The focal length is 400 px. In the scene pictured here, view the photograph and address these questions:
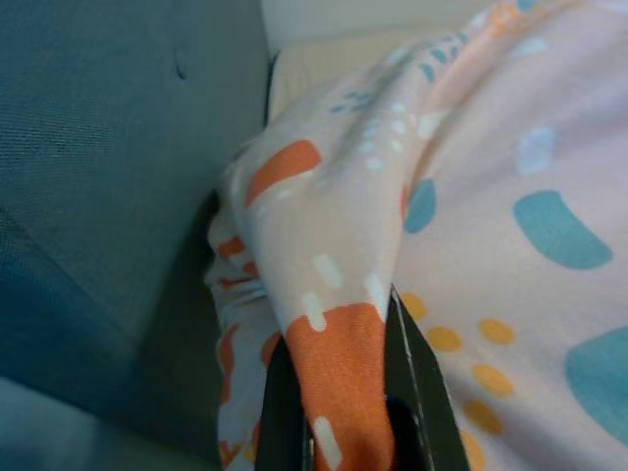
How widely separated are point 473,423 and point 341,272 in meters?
0.05

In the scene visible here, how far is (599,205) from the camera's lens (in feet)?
0.37

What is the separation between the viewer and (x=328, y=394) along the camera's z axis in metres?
0.07

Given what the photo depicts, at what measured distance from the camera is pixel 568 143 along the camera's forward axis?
0.12 m

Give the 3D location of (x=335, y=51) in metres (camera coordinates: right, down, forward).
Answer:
(0.043, -0.435, 0.948)

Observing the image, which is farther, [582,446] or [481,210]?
[481,210]

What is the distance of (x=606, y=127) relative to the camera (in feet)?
0.41

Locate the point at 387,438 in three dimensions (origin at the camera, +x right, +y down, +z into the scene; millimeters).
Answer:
(11, 32, 63)

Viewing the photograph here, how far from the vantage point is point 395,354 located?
0.07 meters

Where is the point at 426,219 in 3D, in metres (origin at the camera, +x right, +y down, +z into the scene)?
(0.032, -0.004, 0.116)

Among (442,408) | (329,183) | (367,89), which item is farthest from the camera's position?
(367,89)

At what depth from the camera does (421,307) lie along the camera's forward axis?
0.339ft

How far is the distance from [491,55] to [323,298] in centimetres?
12.2

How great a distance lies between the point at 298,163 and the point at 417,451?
0.249 ft

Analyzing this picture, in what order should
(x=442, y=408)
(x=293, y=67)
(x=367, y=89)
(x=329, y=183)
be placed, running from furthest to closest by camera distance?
(x=293, y=67) > (x=367, y=89) > (x=329, y=183) > (x=442, y=408)

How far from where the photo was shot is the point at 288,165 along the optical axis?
11.2cm

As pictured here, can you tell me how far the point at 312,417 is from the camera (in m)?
0.06

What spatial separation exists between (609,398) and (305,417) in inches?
2.75

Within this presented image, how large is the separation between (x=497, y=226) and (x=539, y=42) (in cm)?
7.8

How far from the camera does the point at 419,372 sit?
7.0 cm

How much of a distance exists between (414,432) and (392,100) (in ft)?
0.31

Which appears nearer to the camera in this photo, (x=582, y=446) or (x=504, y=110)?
(x=582, y=446)

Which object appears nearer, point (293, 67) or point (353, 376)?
point (353, 376)
